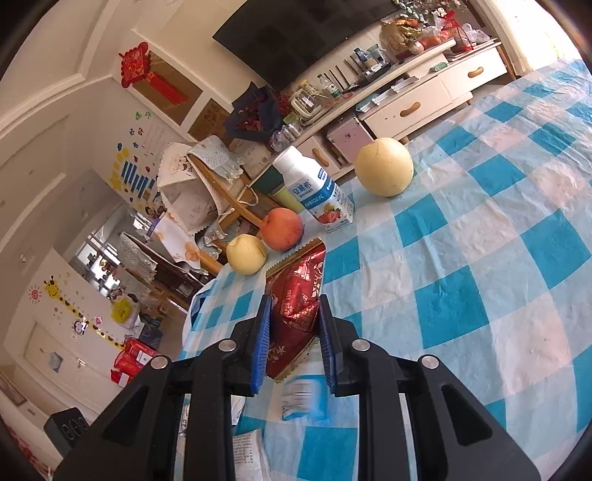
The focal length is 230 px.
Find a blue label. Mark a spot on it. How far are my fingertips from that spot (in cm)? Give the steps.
Where the fingertips would meet: at (299, 308), depth ~ 12.9 cm
Blue label: at (325, 192), depth ~ 30.3 cm
Ahead = object depth - fingertip depth = 30.3 - 12.9 = 17.4 cm
Right of the fingertips ~ 3.7 cm
Down from the fingertips ~ -10.7 cm
Total distance = sqrt(ahead**2 + right**2 + down**2) = sqrt(17.4**2 + 3.7**2 + (-10.7)**2) = 20.8 cm
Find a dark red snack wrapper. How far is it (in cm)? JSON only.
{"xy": [292, 286], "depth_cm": 12.1}
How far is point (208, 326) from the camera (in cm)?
46.4
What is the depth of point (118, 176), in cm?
211.0
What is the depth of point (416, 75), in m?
0.88
